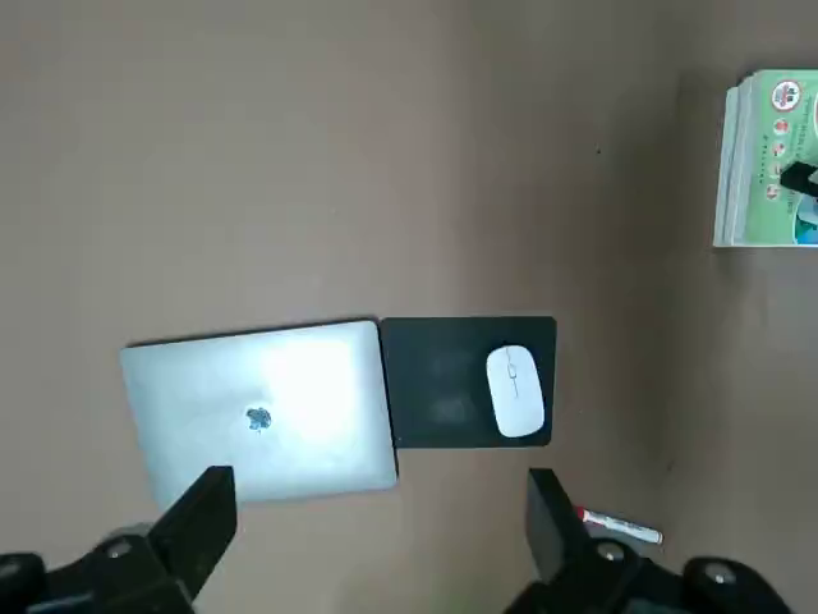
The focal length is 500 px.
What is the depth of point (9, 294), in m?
0.573
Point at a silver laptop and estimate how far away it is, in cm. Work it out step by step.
Position in the image: (285, 406)
Edges: (138, 431), (386, 402)
Size in pixels = sqrt((386 - 138)**2 + (431 - 402)**2) = 250 px
Real size ~ 30.4 cm
Distance = focal length * real size / size in pixels = 500 * 30.4 / 250 = 60.8 cm
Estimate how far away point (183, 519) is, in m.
0.109
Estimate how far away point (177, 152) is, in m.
0.547
